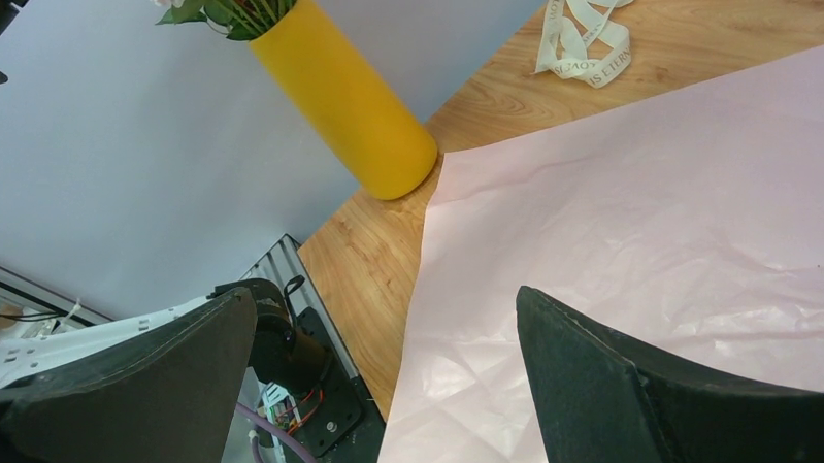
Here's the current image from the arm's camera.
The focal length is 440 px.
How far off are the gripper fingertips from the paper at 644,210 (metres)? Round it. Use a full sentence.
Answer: The straight-line distance between the gripper tips and the paper at 644,210 is 0.34 meters.
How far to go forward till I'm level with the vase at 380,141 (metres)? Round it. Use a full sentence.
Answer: Along where the gripper points, the separation between its tips and the vase is 0.38 meters.
